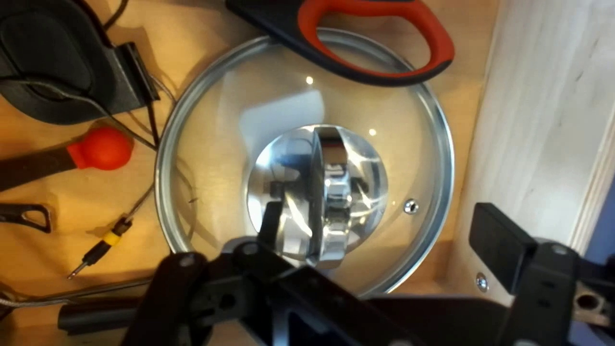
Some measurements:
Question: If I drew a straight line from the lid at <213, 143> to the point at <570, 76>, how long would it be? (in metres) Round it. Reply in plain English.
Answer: The lid at <213, 143> and the point at <570, 76> are 0.18 m apart.

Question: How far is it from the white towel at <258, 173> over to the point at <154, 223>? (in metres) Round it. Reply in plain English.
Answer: No white towel in view, so I can't say.

